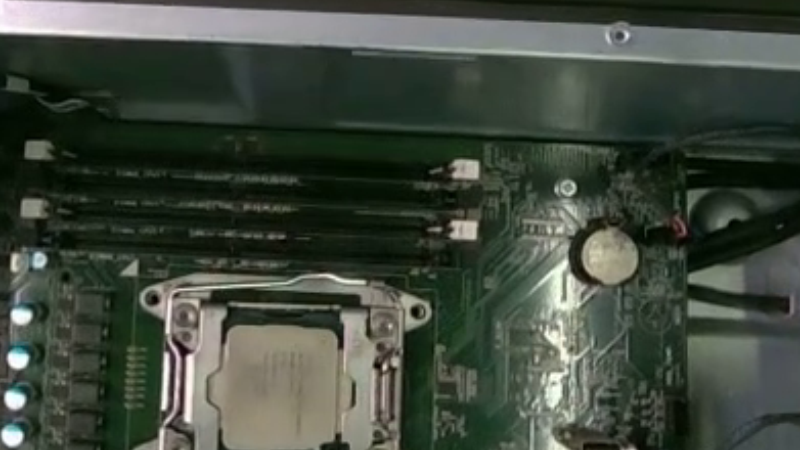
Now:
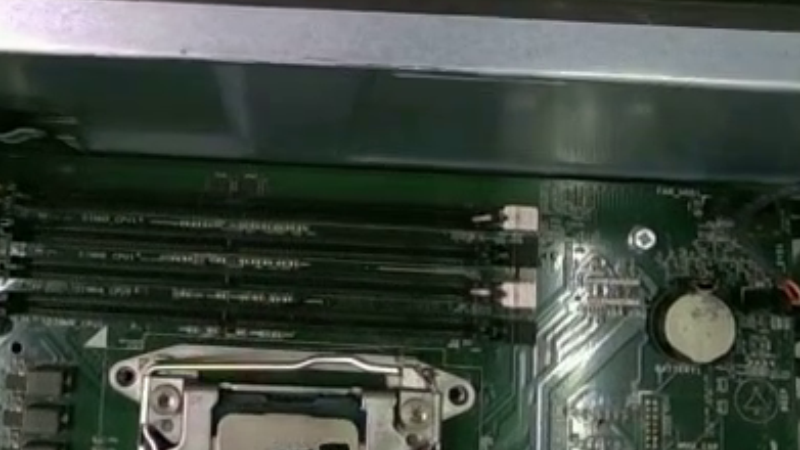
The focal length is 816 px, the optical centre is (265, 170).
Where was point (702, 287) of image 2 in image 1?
[612, 224]
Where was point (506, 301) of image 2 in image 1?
[454, 235]
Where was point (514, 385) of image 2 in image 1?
[462, 303]
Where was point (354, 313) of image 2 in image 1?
[335, 248]
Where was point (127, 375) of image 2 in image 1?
[154, 297]
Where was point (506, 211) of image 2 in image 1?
[454, 164]
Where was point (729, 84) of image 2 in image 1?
[541, 56]
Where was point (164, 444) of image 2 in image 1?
[184, 351]
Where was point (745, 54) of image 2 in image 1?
[551, 37]
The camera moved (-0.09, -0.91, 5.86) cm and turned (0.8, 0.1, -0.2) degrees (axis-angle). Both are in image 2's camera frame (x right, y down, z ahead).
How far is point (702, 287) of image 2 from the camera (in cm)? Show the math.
Match in image 1: (612, 224)
Lens distortion: small
Corrected for the turn = (612, 224) rotated by (-0.8, -0.1, 0.2) degrees = (610, 237)
Parallax in x = 610 − 702 = -92 px
Pixels from centre = 610 − 265 = 345 px
Depth = (focal length × move right − pixels from centre × move ahead) / parallax = (816 × (-0.09) − 345 × 5.86) / (-92) = (-73.44 − 2021.7) / (-92) = -2095.14 / (-92) = 22.8 cm
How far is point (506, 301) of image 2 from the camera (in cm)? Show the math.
Match in image 1: (454, 235)
Lens distortion: small
Corrected for the turn = (454, 235) rotated by (-0.8, -0.1, 0.2) degrees = (452, 247)
Parallax in x = 452 − 506 = -54 px
Pixels from centre = 452 − 265 = 187 px
Depth = (focal length × move right − pixels from centre × move ahead) / parallax = (816 × (-0.09) − 187 × 5.86) / (-54) = (-73.44 − 1095.82) / (-54) = -1169.26 / (-54) = 21.7 cm
